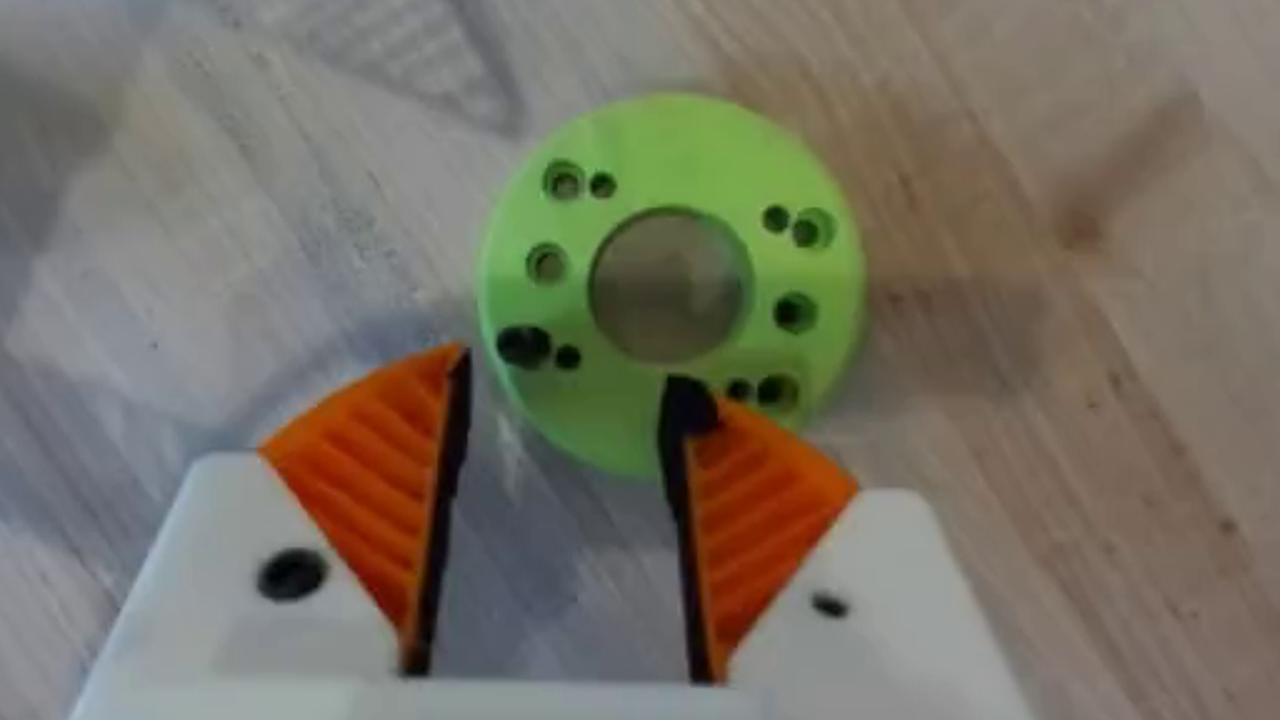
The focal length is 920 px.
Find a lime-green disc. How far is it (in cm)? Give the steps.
Location: (673, 258)
Edge pixels: (483, 339), (850, 213)
Size in the image = √((850 - 483)² + (339 - 213)²) = 388 px
Actual size ≈ 8.9 cm
Distance = focal length × actual size / size in the image = 920 × 8.9 / 388 = 21.1 cm
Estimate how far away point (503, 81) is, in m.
0.224
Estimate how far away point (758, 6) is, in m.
0.221
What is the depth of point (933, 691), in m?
0.126
